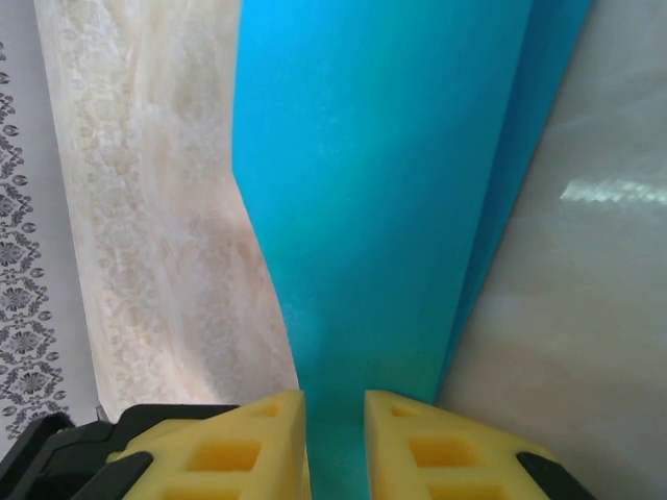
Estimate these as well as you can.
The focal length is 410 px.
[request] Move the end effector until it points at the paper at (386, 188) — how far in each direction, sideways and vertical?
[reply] Right: 9 mm, up: 50 mm.
